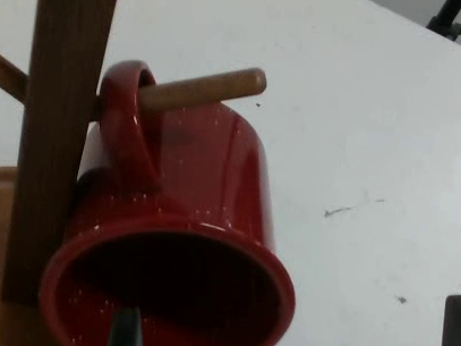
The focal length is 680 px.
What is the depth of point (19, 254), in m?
0.288
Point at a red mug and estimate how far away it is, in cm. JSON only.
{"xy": [212, 278], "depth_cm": 32.6}
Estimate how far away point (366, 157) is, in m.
0.477
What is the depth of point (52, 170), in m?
0.249
